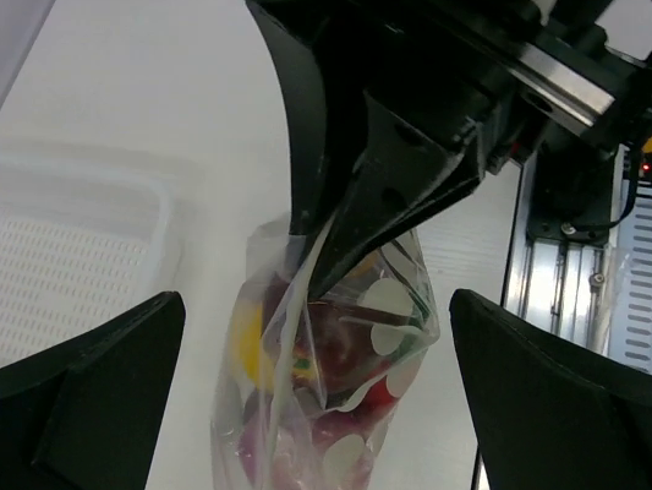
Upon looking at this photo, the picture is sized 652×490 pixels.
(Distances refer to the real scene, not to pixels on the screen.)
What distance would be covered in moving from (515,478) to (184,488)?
1.416ft

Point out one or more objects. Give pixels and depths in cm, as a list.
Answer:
- basket [25, 266]: 56.2 cm
- zip-top bag [330, 413]: 22.1 cm

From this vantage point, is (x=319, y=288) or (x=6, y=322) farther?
(x=6, y=322)

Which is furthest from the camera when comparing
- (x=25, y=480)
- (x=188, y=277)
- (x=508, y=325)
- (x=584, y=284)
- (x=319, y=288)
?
(x=188, y=277)

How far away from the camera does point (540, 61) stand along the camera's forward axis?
0.09m

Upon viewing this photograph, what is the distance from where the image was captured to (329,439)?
8.92 inches

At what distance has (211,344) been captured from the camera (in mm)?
492

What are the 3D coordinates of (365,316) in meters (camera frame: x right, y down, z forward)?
(0.017, 0.032, 0.213)

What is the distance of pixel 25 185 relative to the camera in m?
0.53

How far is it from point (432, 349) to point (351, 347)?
257mm

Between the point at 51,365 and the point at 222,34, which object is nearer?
the point at 51,365

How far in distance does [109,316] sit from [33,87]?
38.5 cm

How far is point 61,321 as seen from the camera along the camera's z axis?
0.53 metres

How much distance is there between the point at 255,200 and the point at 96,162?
22.9 cm

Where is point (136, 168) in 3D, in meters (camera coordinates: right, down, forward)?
(-0.235, -0.095, 0.584)

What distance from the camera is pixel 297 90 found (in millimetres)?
122

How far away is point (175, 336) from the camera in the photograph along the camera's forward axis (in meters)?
0.14

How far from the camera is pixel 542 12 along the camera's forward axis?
0.09 meters
